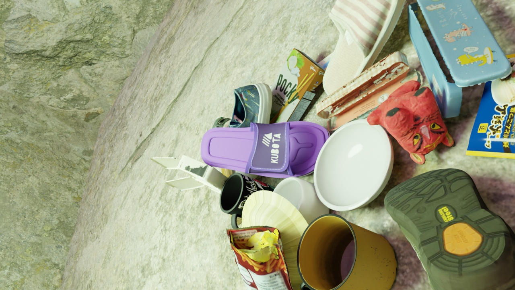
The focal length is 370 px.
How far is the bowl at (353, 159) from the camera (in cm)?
58.1
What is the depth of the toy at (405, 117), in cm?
52.4
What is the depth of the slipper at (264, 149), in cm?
69.5
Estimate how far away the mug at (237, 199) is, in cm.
73.5
